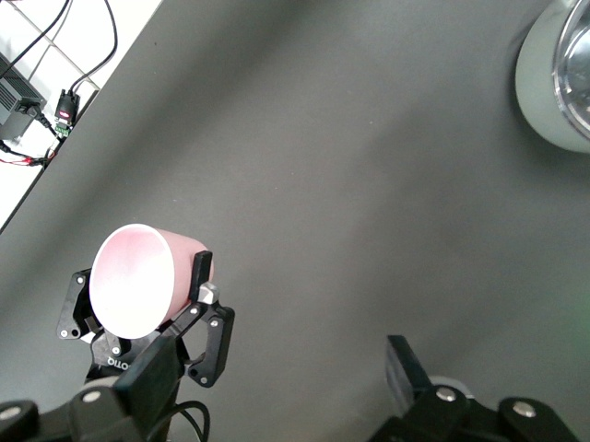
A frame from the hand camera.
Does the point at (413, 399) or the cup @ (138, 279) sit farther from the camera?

The cup @ (138, 279)

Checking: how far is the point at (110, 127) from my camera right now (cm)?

Around 68.8 cm

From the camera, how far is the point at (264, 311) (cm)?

Around 73.2 cm

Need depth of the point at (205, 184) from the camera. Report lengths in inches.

Around 27.0 in

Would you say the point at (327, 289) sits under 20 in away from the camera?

No

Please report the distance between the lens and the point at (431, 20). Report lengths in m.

Around 0.553 m

